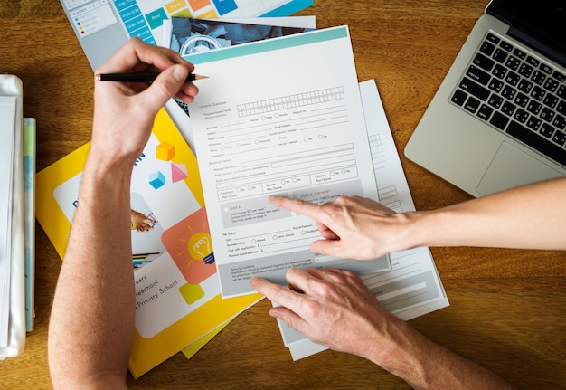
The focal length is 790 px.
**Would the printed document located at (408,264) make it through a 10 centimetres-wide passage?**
Nope.

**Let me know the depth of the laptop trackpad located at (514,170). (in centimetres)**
94.4 centimetres.

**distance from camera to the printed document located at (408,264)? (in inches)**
38.1 inches.

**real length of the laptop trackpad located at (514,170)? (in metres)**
0.095 metres.

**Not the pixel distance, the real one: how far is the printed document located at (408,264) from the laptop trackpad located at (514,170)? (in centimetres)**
16.9 centimetres.

